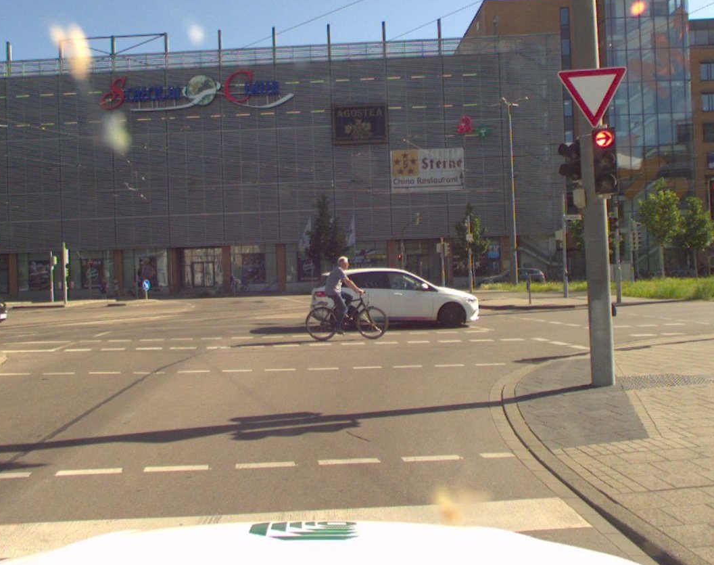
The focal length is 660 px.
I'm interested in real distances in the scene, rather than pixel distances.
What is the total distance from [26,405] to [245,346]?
588 centimetres

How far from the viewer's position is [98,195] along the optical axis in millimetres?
61970

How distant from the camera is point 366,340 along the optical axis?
1415 cm

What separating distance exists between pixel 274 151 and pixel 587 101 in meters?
55.9

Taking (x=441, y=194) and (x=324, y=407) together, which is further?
(x=441, y=194)

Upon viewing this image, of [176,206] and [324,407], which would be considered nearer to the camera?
[324,407]

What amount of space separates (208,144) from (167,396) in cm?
5738

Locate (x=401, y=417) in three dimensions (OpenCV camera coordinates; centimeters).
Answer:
(42, 139, 698)

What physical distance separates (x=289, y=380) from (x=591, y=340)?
721 cm

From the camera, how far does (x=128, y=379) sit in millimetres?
9250

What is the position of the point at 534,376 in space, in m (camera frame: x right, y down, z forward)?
(2.39, 1.28, 9.38)

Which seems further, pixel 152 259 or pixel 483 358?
pixel 152 259

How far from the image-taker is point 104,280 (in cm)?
5389

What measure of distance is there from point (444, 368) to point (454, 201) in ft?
178

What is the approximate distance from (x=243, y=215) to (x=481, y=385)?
5541cm

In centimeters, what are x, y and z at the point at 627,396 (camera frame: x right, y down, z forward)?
(299, 126, 776)

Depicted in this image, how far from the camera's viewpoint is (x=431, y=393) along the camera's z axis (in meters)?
8.35

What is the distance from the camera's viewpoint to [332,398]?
8033 mm

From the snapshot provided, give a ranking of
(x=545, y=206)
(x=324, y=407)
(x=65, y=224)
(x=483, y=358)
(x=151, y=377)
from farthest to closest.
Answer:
(x=545, y=206) → (x=65, y=224) → (x=483, y=358) → (x=151, y=377) → (x=324, y=407)

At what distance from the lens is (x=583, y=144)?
230ft

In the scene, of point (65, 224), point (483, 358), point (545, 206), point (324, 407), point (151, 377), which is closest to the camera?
point (324, 407)

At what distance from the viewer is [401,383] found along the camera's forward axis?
9215mm

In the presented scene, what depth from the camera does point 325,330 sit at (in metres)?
14.3
